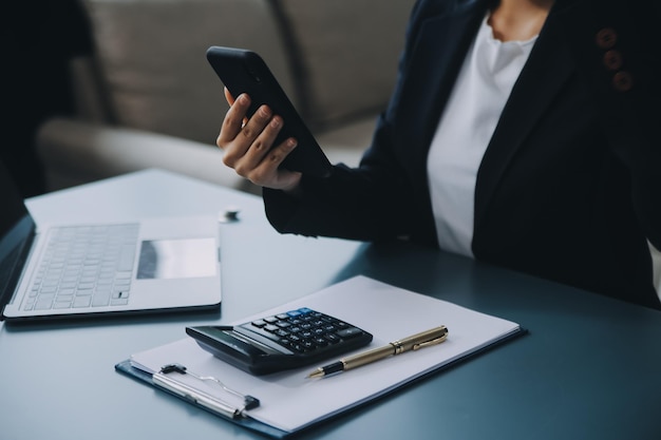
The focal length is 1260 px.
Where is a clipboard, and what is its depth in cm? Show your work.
Pixel: (321, 396)
Edge pixels: (118, 370), (514, 323)
Apparent size = √((514 - 118)² + (370 - 323)²) = 399 px
Actual size ≈ 34.7 cm
Distance from the camera = focal length × actual size / apparent size = 1260 × 34.7 / 399 = 109.6 cm
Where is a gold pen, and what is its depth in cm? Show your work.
Pixel: (384, 351)
Edge pixels: (307, 376), (447, 331)
Apparent size = √((447 - 307)² + (376 - 331)²) = 147 px
Actual size ≈ 13.0 cm
Distance from the camera = focal length × actual size / apparent size = 1260 × 13.0 / 147 = 111.4 cm
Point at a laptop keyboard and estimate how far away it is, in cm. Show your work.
Pixel: (85, 268)
Edge pixels: (23, 305), (136, 240)
Apparent size = √((136 - 23)² + (305 - 240)²) = 130 px
Actual size ≈ 13.8 cm
Distance from the camera = focal length × actual size / apparent size = 1260 × 13.8 / 130 = 133.8 cm
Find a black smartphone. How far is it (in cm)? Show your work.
Pixel: (275, 97)
Edge pixels: (221, 46), (326, 175)
Apparent size = √((326 - 221)² + (175 - 46)²) = 166 px
Actual size ≈ 16.3 cm
Distance from the camera = focal length × actual size / apparent size = 1260 × 16.3 / 166 = 123.7 cm
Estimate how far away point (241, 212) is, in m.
1.56
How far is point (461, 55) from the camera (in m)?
1.54
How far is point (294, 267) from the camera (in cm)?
136.1
